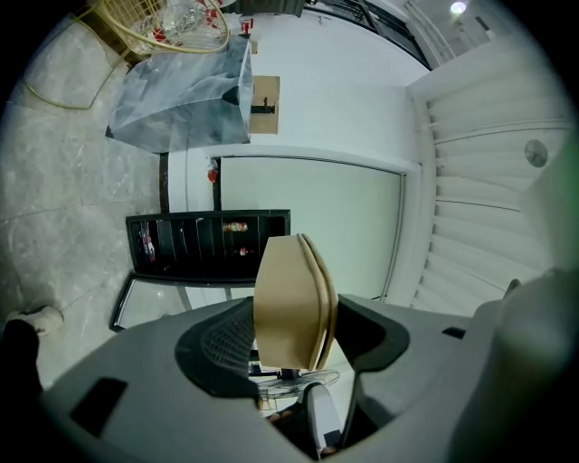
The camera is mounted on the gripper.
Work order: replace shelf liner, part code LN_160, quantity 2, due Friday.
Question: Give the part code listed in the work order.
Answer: LN_160

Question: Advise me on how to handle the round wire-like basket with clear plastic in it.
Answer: Lift it by its rim with both hands and keep it level so nothing spills out.

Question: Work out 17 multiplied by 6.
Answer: 102

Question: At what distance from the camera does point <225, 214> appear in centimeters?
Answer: Around 66.3 cm.

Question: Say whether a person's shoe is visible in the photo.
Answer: Yes, at the left edge.

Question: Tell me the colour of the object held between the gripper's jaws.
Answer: Tan

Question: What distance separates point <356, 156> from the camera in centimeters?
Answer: 115.0 cm from the camera.

